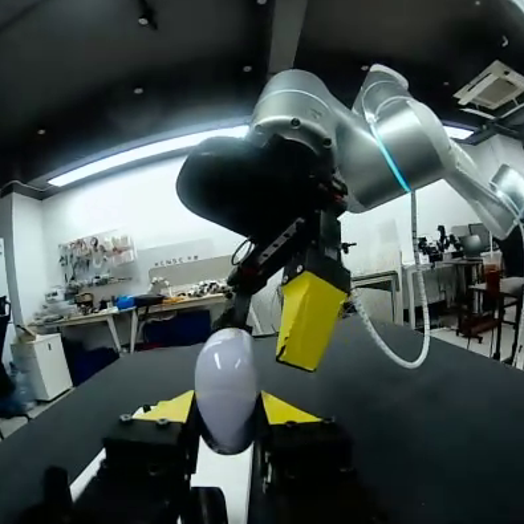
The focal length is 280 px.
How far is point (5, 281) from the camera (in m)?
2.64
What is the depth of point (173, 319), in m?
2.80
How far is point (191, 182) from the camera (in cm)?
18.7
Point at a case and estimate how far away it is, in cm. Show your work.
Position in the image: (226, 382)
Endpoints: (194, 391), (258, 391)
Span in pixels = 258 − 194 = 64 px
Actual span ≈ 2.6 cm
Depth = focal length × actual span ÷ span in pixels = 280 × 2.6 ÷ 64 = 11.4 cm
